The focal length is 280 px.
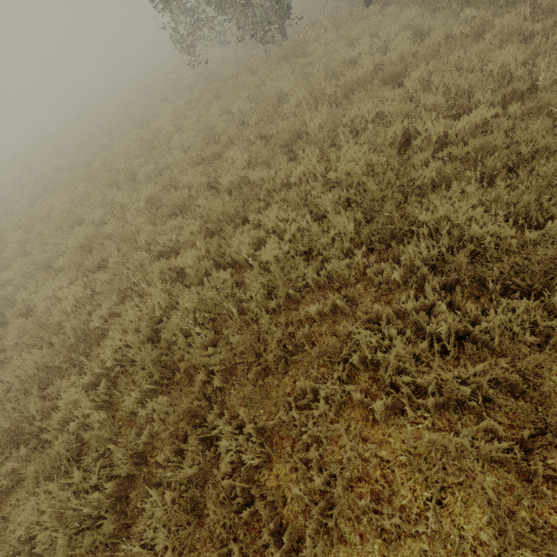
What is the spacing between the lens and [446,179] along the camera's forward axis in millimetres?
4074

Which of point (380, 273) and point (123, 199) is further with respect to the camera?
point (123, 199)

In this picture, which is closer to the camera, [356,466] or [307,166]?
[356,466]

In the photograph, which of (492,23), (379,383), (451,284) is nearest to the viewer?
(379,383)

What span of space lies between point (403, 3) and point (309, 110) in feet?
21.0

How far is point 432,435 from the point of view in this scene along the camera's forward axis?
6.98 feet

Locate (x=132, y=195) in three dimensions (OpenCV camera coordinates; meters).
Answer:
(-4.17, -2.38, 7.96)

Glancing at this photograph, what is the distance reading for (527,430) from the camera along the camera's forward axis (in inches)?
86.7

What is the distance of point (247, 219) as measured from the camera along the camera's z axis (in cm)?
574

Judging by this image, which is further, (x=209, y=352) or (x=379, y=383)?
(x=209, y=352)

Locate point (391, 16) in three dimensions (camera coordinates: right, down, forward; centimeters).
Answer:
(353, -820, 873)

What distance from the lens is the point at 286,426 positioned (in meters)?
3.09

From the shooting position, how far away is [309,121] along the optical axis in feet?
22.0

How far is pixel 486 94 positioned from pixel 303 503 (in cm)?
655

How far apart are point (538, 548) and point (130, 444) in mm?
3798

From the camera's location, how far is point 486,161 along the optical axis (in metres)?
3.86

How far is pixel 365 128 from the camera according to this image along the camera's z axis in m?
5.91

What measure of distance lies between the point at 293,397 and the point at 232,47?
21.9 meters

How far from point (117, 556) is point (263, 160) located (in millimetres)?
6671

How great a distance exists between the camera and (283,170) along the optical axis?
18.0 feet

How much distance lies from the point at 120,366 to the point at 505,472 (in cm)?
507

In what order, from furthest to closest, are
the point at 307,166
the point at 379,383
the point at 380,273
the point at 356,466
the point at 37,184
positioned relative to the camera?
1. the point at 37,184
2. the point at 307,166
3. the point at 380,273
4. the point at 379,383
5. the point at 356,466

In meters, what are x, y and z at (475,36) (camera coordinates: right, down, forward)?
(4.51, -5.54, 6.37)
